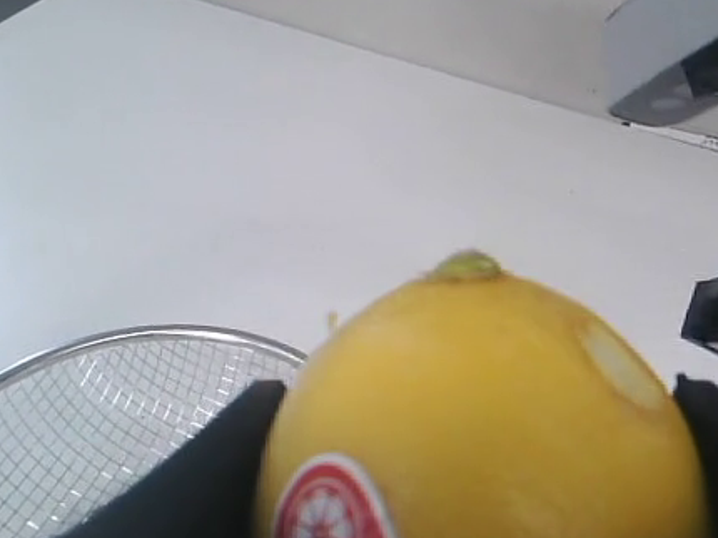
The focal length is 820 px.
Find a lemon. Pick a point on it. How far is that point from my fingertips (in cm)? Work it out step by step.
Where the fingertips would meet: pixel (483, 437), depth: about 12.0 cm
Lemon: pixel (510, 460), depth: about 8.9 cm
Ahead = object depth - fingertip depth = 8.9 - 12.0 = -3.1 cm
Right of the fingertips: about 0.2 cm
Down from the fingertips: about -0.6 cm
Distance = sqrt(ahead^2 + right^2 + down^2) = sqrt((-3.1)^2 + 0.2^2 + (-0.6)^2) = 3.2 cm
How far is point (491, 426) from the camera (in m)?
0.090
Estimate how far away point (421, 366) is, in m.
0.093
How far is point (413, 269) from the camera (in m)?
0.516
